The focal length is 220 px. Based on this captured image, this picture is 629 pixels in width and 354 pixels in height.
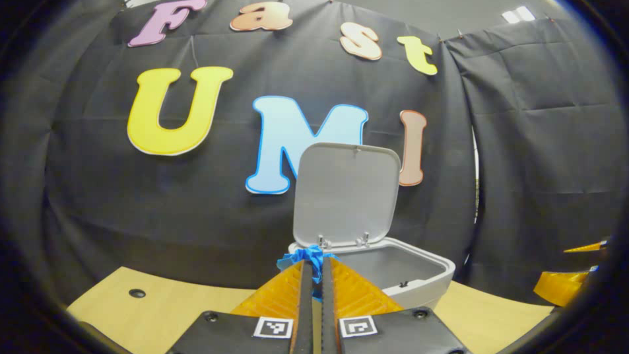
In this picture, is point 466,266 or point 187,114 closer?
point 187,114

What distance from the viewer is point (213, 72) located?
531 mm

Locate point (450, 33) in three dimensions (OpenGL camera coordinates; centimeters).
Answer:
(103.7, 120.7, -97.3)

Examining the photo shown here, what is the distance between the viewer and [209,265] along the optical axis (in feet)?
1.77

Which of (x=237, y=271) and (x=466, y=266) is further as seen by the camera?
(x=466, y=266)

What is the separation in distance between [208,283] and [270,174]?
1.508 ft

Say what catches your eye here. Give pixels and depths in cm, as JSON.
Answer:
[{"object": "open bin", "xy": [373, 253], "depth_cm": 38.2}]

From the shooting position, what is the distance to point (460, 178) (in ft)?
2.79

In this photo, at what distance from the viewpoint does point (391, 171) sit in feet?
1.34

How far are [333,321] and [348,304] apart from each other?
1.8cm

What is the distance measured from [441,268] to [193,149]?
0.65m

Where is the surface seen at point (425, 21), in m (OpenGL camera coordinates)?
(0.781, 1.209, -0.920)

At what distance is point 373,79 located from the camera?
28.61 inches

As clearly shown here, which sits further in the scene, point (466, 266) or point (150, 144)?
point (466, 266)

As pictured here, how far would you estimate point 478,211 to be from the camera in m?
0.82

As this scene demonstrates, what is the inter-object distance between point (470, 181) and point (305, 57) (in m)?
1.00

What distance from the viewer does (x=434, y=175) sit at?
0.81 m

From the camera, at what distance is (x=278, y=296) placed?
0.09m
